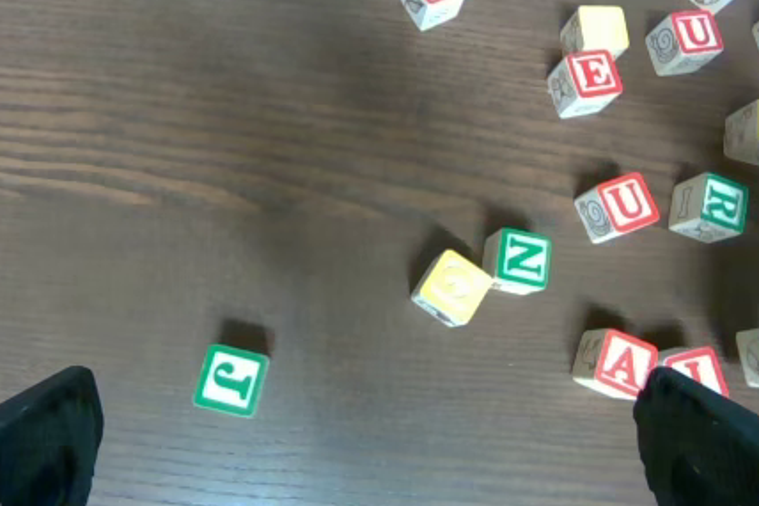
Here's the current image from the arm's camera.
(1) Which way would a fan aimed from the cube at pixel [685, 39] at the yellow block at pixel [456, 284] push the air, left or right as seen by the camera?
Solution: Left.
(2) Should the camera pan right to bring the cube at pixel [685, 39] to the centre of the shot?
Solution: Yes.
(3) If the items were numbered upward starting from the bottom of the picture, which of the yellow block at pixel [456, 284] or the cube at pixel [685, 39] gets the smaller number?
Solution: The yellow block.
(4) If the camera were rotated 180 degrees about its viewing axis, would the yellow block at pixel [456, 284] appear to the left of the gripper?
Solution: Yes.
